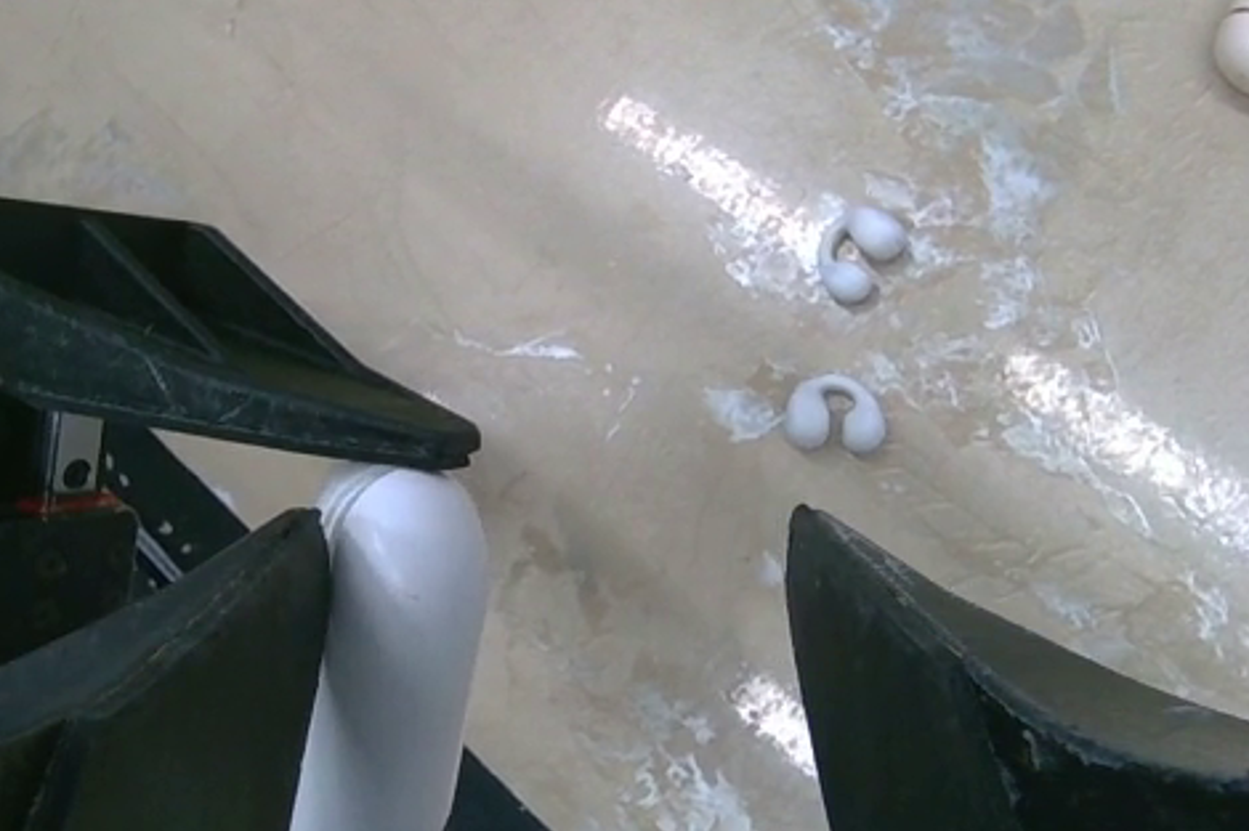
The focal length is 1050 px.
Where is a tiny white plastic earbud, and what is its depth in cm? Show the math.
Position in the image: (803, 415)
Endpoints: (785, 414), (880, 414)
Size in the image = 880 - 785 = 95 px
Physical size ≈ 2.7 cm
Distance from the camera = focal length * physical size / size in the image = 1050 * 2.7 / 95 = 29.8 cm
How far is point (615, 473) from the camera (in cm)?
33.2
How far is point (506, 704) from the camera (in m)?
0.336
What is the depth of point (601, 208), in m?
0.344
